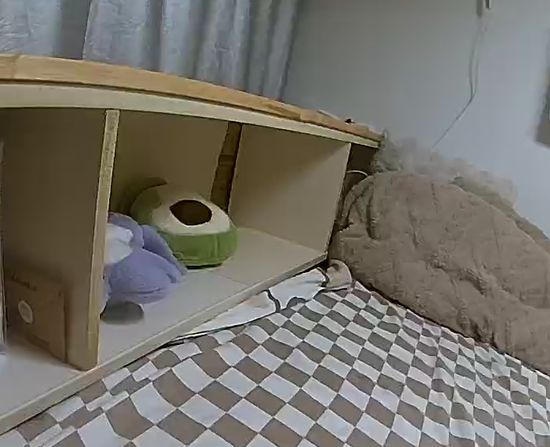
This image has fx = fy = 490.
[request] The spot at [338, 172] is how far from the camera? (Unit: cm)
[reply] Roughly 101.7 centimetres from the viewpoint.
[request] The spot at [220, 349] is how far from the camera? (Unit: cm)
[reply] Roughly 57.6 centimetres from the viewpoint.
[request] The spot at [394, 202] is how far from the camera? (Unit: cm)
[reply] Roughly 102.8 centimetres from the viewpoint.
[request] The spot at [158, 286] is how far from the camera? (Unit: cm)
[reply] Roughly 54.4 centimetres from the viewpoint.
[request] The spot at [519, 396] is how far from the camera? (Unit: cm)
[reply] Roughly 73.2 centimetres from the viewpoint.
